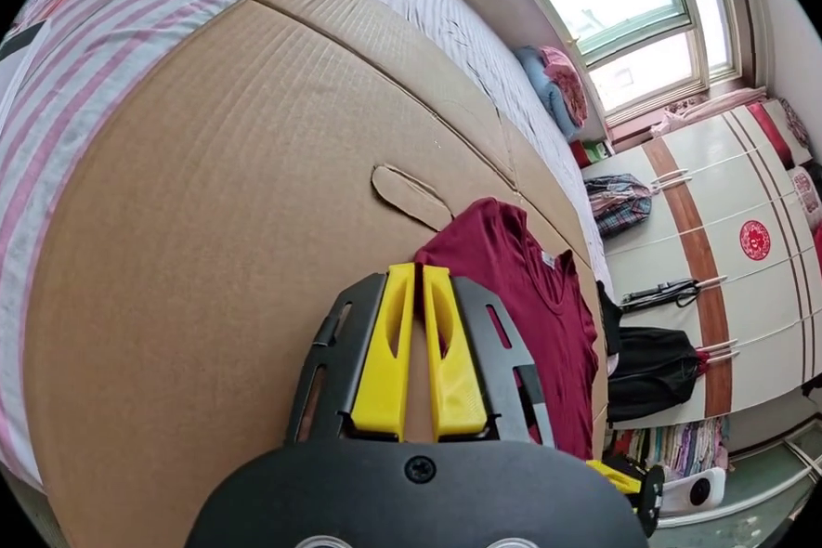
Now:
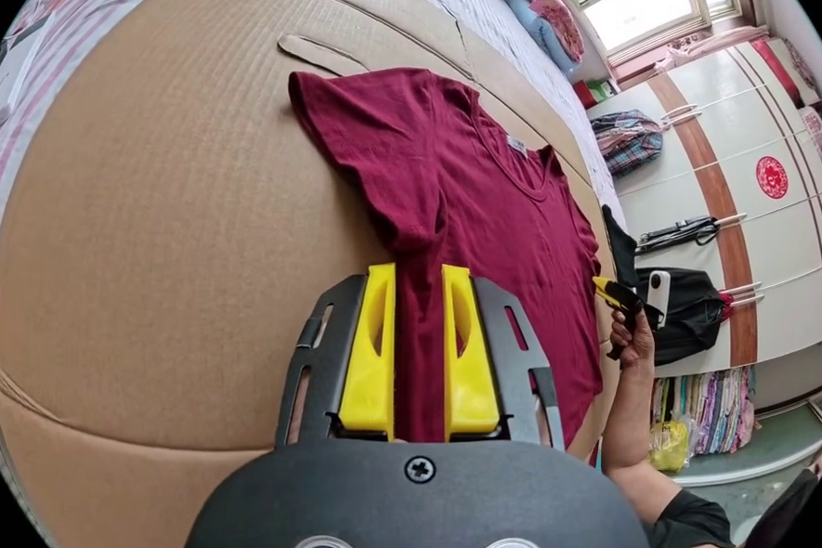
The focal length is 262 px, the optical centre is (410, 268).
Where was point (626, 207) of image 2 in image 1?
[612, 269]
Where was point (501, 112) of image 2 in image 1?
[535, 222]
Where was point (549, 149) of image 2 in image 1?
[567, 253]
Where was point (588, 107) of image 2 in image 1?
[582, 168]
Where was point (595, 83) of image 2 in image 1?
[591, 143]
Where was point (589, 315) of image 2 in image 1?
[587, 402]
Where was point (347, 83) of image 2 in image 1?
[443, 241]
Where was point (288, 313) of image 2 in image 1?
hidden
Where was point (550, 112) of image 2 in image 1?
[562, 198]
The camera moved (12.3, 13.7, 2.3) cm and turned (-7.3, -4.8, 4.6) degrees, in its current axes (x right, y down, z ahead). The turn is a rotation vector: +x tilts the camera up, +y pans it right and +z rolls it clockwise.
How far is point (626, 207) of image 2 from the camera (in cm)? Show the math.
Same point in image 1: (612, 269)
Lens distortion: too large to triangulate
Depth by eye ~ 194.4 cm
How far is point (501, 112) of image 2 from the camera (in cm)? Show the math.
Same point in image 1: (535, 222)
Lens distortion: too large to triangulate
Depth by eye ~ 49.0 cm
